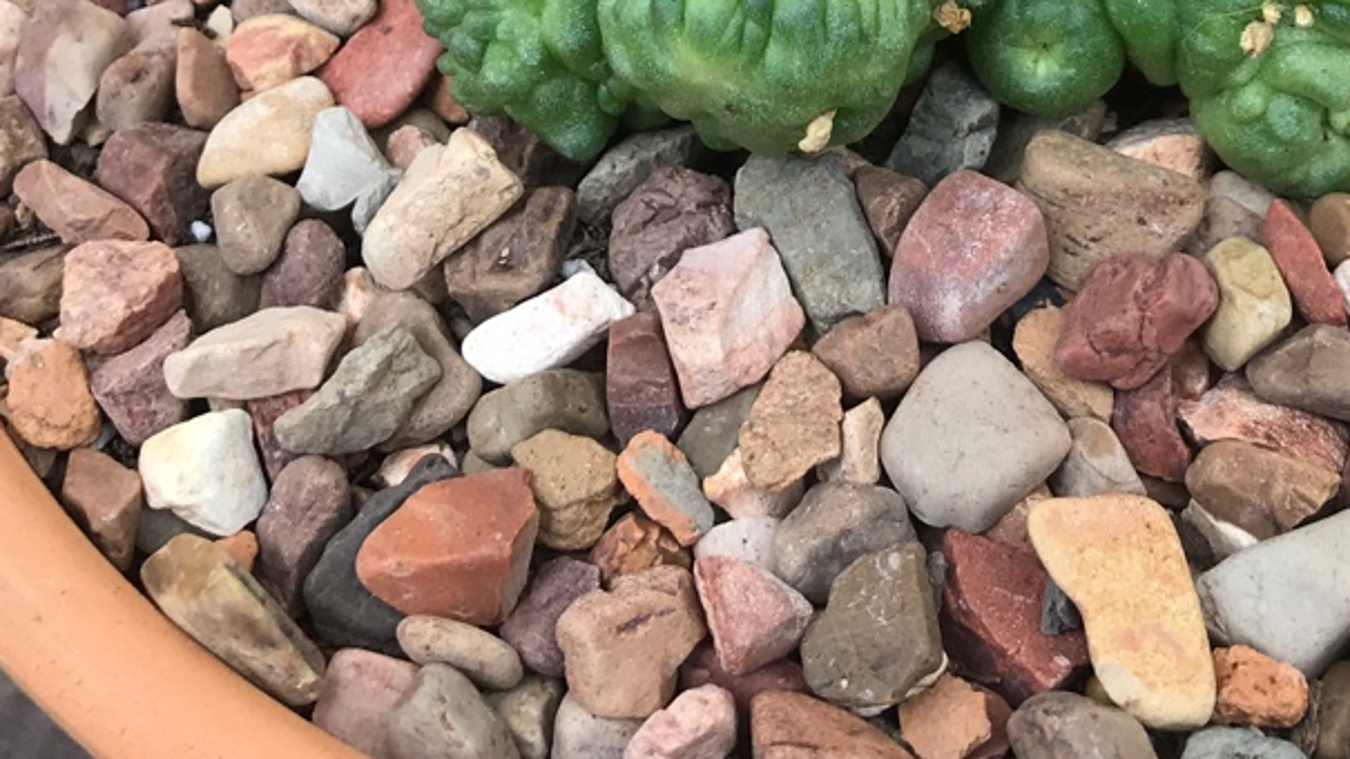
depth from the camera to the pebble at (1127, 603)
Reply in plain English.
The camera sees the pebble at (1127, 603) at a depth of 0.279 m.

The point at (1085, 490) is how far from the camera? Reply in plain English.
The depth of the point at (1085, 490) is 0.289 m.

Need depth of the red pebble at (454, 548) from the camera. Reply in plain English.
The red pebble at (454, 548) lies at roughly 0.282 m from the camera.

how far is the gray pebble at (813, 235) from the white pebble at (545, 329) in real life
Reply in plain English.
The direct distance between the white pebble at (545, 329) and the gray pebble at (813, 235) works out to 0.027 m.

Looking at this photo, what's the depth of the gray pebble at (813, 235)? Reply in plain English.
The depth at the gray pebble at (813, 235) is 0.298 m.

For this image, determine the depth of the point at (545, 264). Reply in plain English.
From the lens, the point at (545, 264) is about 0.302 m away.

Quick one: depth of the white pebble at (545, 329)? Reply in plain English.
The distance between the lens and the white pebble at (545, 329) is 0.298 m.

